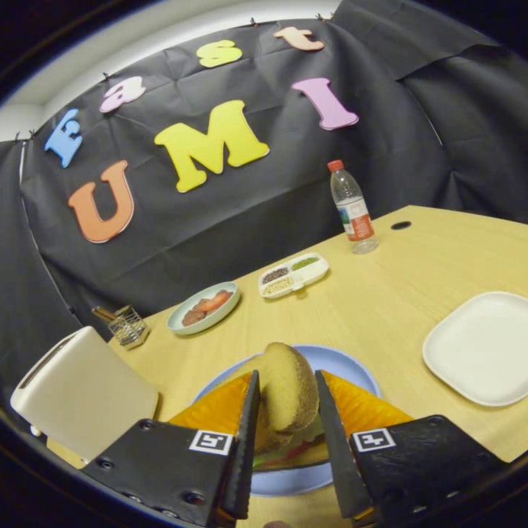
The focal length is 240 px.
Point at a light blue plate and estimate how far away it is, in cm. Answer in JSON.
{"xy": [339, 367], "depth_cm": 21.6}
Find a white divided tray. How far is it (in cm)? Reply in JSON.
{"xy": [293, 275], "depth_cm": 52.0}
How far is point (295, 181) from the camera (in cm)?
76.7
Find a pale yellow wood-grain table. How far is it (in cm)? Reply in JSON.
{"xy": [404, 293], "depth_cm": 31.4}
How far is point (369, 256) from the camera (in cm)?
48.1
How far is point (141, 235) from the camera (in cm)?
72.5
